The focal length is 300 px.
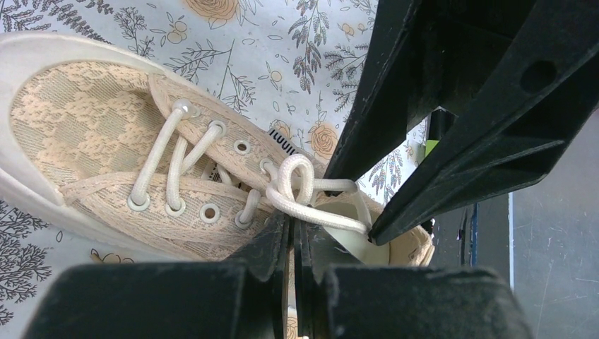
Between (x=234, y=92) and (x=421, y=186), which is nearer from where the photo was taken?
(x=421, y=186)

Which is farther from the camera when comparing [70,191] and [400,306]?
[70,191]

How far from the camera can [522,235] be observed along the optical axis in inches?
13.98

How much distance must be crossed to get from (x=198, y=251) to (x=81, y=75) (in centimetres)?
9.5

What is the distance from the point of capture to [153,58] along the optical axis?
0.200 meters

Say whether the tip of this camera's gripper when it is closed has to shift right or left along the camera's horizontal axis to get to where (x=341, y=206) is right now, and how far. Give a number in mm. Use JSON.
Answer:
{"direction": "right", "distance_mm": 22}

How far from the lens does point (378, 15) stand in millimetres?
119

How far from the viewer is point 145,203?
132mm

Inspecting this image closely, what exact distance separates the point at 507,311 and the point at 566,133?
0.110 m

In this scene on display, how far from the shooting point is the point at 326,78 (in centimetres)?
26.5

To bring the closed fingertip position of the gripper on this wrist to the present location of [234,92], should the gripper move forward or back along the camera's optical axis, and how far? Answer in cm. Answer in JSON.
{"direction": "forward", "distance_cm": 7.3}

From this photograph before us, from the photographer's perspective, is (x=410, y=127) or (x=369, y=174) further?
(x=369, y=174)

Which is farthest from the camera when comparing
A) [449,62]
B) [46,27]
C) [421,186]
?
[46,27]

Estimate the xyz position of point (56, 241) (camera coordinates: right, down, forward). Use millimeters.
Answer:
(-129, 36, 158)

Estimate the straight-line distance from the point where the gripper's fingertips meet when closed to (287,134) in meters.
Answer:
0.099

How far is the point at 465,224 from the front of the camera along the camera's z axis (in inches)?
12.26

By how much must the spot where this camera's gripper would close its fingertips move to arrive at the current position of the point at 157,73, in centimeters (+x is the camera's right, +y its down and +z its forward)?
(-7.1, -7.0, 0.6)

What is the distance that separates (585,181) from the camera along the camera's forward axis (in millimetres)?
460

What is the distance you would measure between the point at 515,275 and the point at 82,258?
400 mm

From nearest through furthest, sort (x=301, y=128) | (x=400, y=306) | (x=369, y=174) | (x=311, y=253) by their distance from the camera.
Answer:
1. (x=400, y=306)
2. (x=311, y=253)
3. (x=301, y=128)
4. (x=369, y=174)

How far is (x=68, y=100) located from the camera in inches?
5.27

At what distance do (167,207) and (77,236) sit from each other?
0.230 ft

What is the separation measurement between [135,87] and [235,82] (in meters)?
0.086

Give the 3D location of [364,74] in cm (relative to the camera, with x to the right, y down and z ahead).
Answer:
(2.6, -4.0, 12.5)

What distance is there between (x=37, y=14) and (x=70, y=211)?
0.130 m

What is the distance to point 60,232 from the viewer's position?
0.159 m

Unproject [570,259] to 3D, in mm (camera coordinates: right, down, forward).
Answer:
(353, 114, 394)
